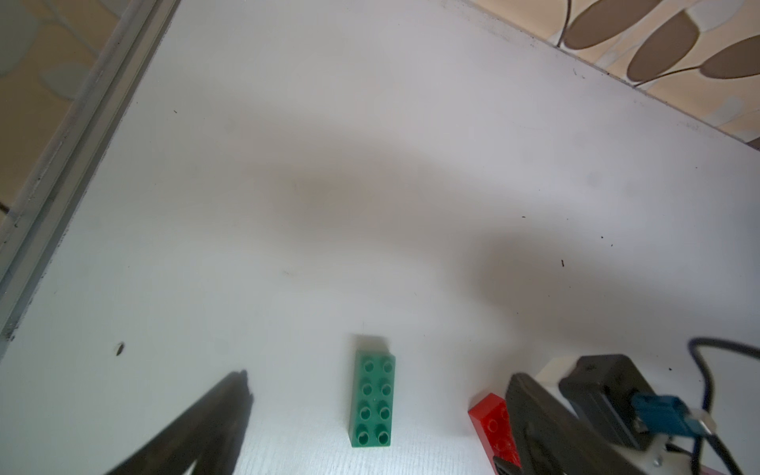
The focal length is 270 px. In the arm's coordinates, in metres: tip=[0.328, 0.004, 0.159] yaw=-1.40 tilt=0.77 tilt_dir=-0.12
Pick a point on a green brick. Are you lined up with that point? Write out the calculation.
Green brick: pixel (373, 370)
Going straight down, the gripper lands at: (334, 342)
Error right in the image: about 0.030 m
Error up in the image: about -0.019 m
Image right, in the arm's axes = (cos(yaw), sin(yaw)) = (cos(-1.40), sin(-1.40)) = (0.170, -0.985)
Image up, in the arm's axes = (-sin(yaw), cos(yaw)) = (0.985, 0.170)
Move = error right * image right + error up * image up = 0.030 * (0.170, -0.985) + (-0.019) * (0.985, 0.170) = (-0.014, -0.033) m
Target = tip + move = (0.328, 0.004) + (-0.014, -0.033) = (0.314, -0.029) m
Length of the move = sqrt((-0.014)^2 + (-0.033)^2) = 0.036 m
Lined up (within 0.02 m)? 0.036 >= 0.02, so no
